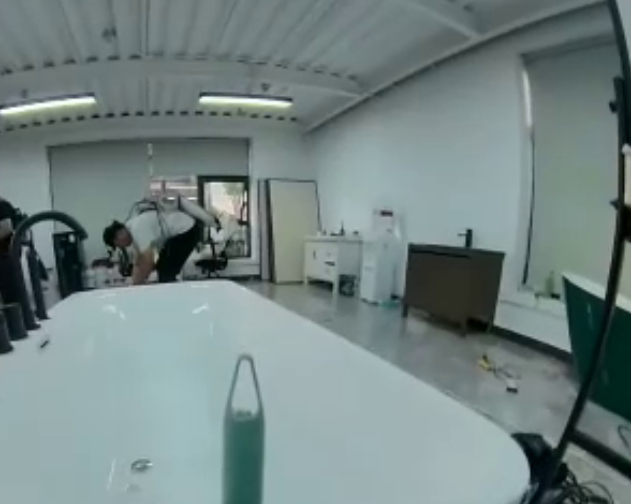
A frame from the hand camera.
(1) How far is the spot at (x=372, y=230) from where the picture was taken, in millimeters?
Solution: 4158 mm
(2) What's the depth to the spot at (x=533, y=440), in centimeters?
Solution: 93.1 cm
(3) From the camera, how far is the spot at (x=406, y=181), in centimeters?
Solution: 402.3 cm
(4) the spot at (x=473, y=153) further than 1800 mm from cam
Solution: yes
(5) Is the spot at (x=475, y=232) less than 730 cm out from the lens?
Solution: yes
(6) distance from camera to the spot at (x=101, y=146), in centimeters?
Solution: 441.4 cm
